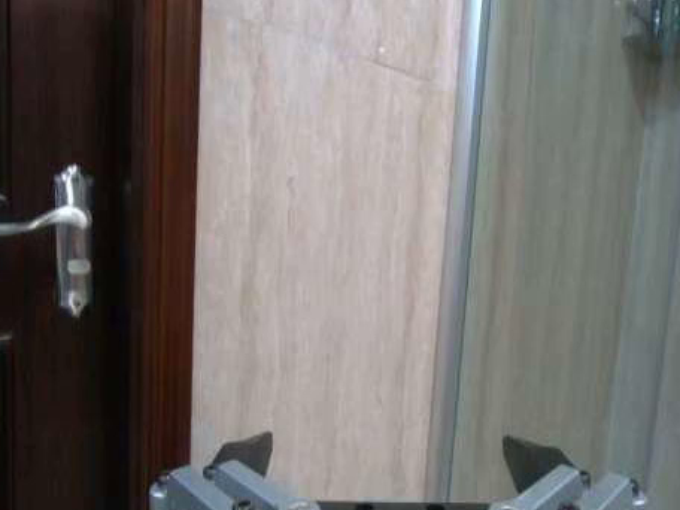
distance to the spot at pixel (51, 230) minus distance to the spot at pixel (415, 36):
-8in
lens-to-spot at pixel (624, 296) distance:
28in
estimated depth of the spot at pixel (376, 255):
33in
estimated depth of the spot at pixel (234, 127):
27in
